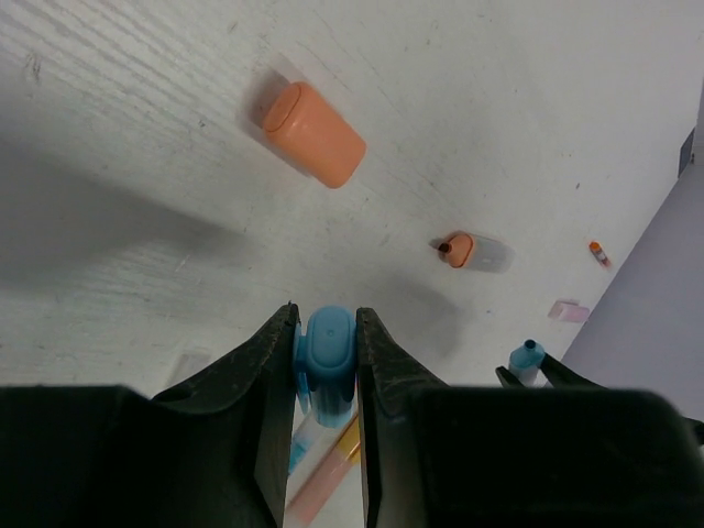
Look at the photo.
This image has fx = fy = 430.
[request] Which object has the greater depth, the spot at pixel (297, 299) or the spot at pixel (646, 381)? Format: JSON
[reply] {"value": "spot at pixel (646, 381)"}
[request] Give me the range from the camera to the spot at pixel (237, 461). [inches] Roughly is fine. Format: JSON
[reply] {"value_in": 3}
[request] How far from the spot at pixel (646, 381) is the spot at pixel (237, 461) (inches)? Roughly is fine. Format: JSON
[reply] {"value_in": 32}
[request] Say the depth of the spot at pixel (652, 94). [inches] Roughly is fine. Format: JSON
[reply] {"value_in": 16}
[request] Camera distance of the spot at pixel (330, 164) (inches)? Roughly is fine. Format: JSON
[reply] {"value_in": 6}
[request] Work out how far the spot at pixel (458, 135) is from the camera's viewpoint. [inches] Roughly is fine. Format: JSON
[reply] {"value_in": 9}
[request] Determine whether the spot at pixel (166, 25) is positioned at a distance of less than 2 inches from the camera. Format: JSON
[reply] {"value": false}
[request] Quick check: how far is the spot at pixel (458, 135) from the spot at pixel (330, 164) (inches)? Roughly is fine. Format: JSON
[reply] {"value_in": 4}
